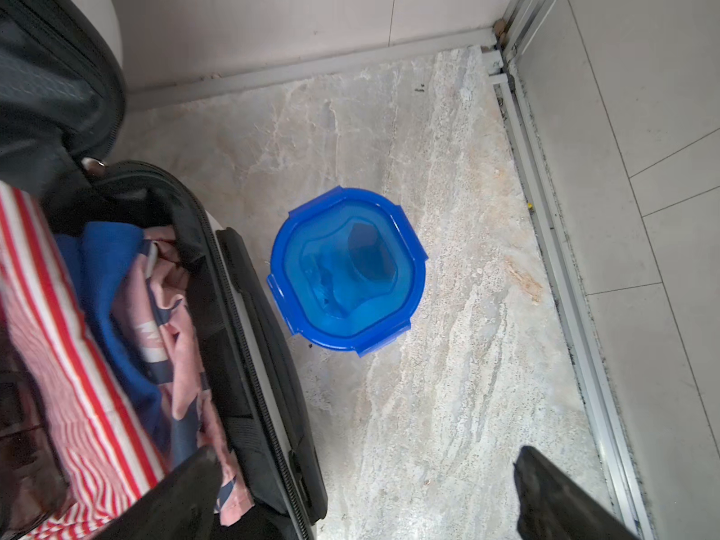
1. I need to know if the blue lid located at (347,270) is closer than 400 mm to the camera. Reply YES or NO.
YES
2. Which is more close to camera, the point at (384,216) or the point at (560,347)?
point at (384,216)
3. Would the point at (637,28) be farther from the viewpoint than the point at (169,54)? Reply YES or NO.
NO
